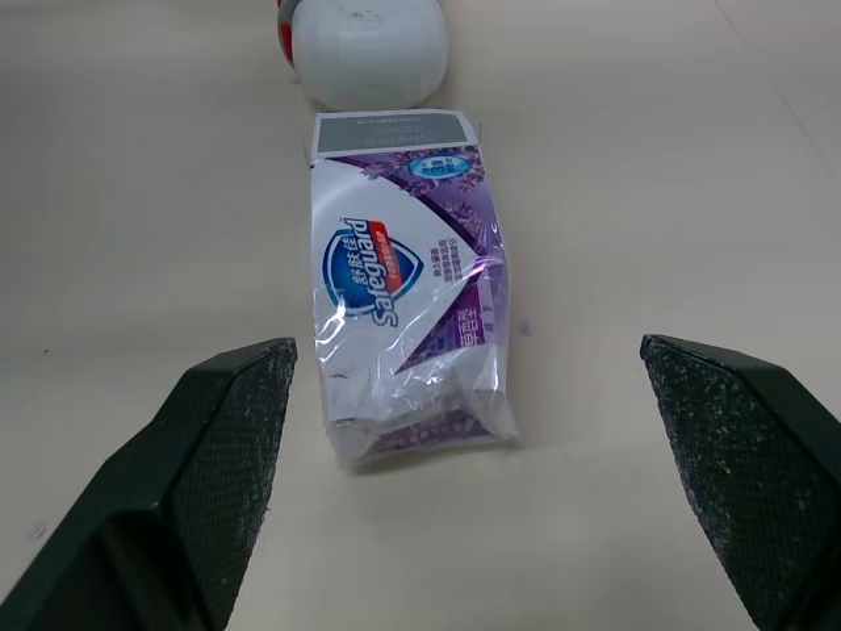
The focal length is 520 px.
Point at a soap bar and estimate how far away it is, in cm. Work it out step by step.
Pixel: (410, 270)
Endpoints: (312, 291), (508, 280)
Size in the image = √((508 − 312)² + (291 − 280)²) = 196 px
True size ≈ 5.5 cm
Depth = focal length × true size / size in the image = 520 × 5.5 / 196 = 14.6 cm
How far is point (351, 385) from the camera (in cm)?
13.0
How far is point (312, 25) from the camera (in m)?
0.194
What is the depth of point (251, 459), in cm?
7.9
